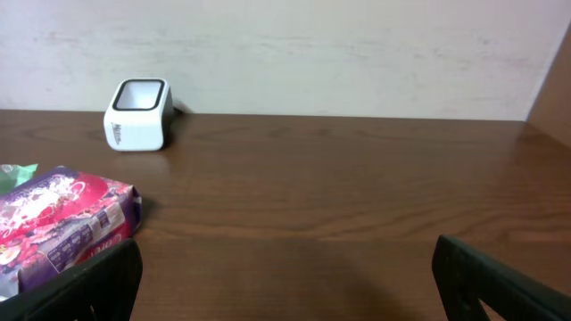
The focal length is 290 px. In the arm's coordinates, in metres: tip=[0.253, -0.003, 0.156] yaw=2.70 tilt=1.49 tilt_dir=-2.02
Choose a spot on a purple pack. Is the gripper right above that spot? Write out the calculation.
Purple pack: pixel (62, 218)
Spot straight below the gripper: below the image
Gap right in the image ~ -0.197 m
Gap up in the image ~ 0.131 m
Image right, in the arm's axes = (cos(yaw), sin(yaw)) = (cos(2.70), sin(2.70)) = (-0.904, 0.427)
Image up, in the arm's axes = (-sin(yaw), cos(yaw)) = (-0.427, -0.904)
Move = gap right * image right + gap up * image up = -0.197 * (-0.904, 0.427) + 0.131 * (-0.427, -0.904) = (0.122, -0.203) m
New position = tip + move = (0.253, -0.003) + (0.122, -0.203) = (0.375, -0.206) m
Length of the move = sqrt(0.122**2 + (-0.203)**2) = 0.237 m
Lined up (within 0.02 m)? 0.237 >= 0.02, so no
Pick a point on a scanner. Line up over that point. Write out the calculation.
Scanner: pixel (136, 113)
Spot straight below the gripper: below the image
Gap right in the image ~ -0.229 m
Gap up in the image ~ 0.360 m
Image right, in the arm's axes = (cos(yaw), sin(yaw)) = (cos(2.70), sin(2.70)) = (-0.904, 0.427)
Image up, in the arm's axes = (-sin(yaw), cos(yaw)) = (-0.427, -0.904)
Move = gap right * image right + gap up * image up = -0.229 * (-0.904, 0.427) + 0.360 * (-0.427, -0.904) = (0.053, -0.423) m
New position = tip + move = (0.253, -0.003) + (0.053, -0.423) = (0.306, -0.426) m
Length of the move = sqrt(0.053**2 + (-0.423)**2) = 0.426 m
Lined up before the move (within 0.02 m)? 0.426 >= 0.02, so no
